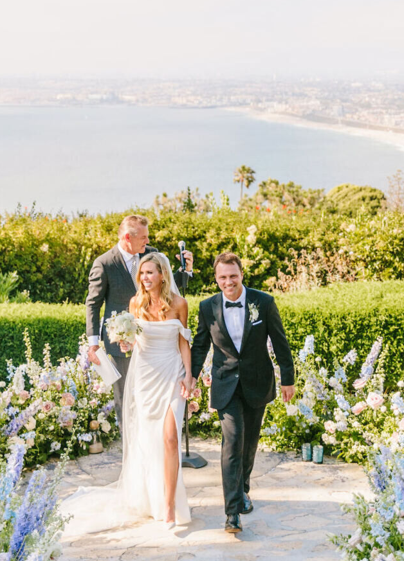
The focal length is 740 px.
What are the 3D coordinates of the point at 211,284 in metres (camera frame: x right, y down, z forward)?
(0.12, 0.05, 9.53)

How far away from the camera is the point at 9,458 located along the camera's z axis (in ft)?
11.3

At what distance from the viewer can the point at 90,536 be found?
4626 mm

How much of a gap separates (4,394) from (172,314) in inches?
62.9

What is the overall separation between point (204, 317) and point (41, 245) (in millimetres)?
4841

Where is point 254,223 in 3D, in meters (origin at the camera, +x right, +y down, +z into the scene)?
(0.68, -0.73, 9.52)

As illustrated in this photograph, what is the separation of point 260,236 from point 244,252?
29 cm

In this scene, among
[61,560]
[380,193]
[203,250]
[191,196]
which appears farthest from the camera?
[380,193]

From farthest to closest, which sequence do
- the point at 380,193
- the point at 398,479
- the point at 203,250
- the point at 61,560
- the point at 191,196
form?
the point at 380,193, the point at 191,196, the point at 203,250, the point at 61,560, the point at 398,479

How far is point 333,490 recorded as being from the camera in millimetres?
5230

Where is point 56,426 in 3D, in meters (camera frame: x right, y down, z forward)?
(-1.14, 1.14, 5.85)

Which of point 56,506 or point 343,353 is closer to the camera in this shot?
point 56,506

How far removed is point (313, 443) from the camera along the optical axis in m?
5.79

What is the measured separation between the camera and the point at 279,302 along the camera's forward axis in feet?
21.0

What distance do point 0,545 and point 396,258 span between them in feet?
23.0

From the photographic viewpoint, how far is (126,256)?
5350 millimetres

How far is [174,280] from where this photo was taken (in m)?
5.28

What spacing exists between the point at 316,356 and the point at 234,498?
1.88m

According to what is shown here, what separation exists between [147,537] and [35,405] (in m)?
1.53

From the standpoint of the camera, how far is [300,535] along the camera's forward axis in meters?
4.56

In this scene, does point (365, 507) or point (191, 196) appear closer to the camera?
point (365, 507)

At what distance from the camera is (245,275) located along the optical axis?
364 inches

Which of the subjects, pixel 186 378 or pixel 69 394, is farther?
pixel 69 394
